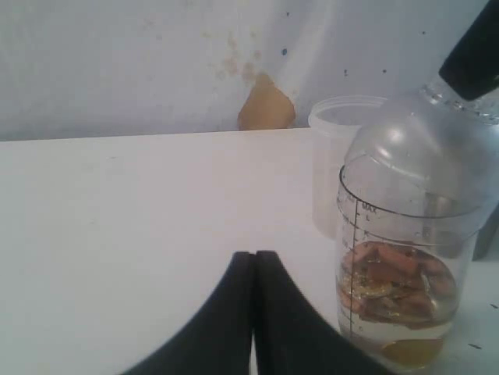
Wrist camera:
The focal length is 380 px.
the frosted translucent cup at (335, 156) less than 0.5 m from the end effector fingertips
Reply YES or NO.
YES.
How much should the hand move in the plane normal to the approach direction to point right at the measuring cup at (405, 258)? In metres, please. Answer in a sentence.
The alignment correction needed for the measuring cup at (405, 258) in the gripper's frame is 0.096 m right and 0.063 m down.
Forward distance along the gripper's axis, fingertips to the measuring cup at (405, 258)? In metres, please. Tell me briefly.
0.104 m along the approach axis.
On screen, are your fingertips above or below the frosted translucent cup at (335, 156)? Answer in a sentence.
In the picture, the fingertips are below the frosted translucent cup at (335, 156).
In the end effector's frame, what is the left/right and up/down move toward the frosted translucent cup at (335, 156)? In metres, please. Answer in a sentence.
The gripper should go 0.084 m right and 0.048 m down.
